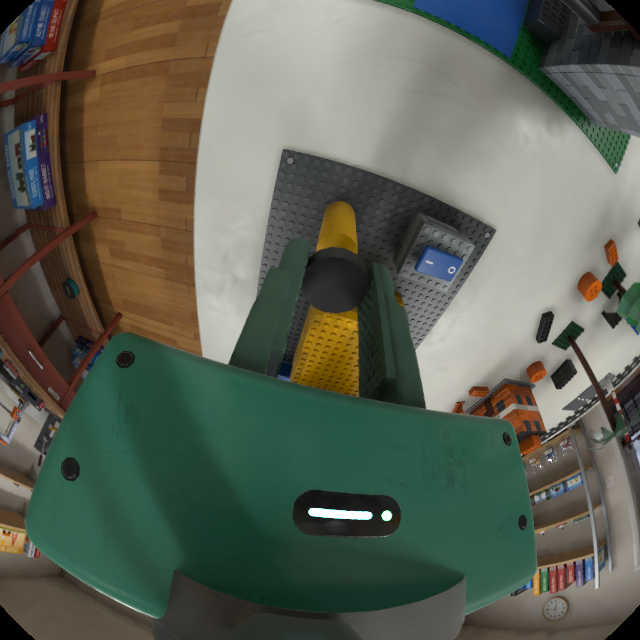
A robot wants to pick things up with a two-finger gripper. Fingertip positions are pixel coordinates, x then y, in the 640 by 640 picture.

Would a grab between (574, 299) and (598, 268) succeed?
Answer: Yes

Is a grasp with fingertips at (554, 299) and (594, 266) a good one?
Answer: No

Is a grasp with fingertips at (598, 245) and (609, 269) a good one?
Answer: No

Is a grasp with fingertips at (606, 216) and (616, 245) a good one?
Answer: No

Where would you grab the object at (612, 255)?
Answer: [[600, 260], [617, 243]]

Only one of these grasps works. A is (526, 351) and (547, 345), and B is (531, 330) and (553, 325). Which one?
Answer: B

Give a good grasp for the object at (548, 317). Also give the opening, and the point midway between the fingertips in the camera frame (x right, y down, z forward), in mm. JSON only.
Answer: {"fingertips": [[532, 329], [554, 323]], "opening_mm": 38, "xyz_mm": [290, 8, 247]}

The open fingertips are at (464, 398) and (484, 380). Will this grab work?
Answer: Yes

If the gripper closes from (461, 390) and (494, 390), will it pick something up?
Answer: No

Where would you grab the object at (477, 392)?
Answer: [[467, 399], [486, 379]]

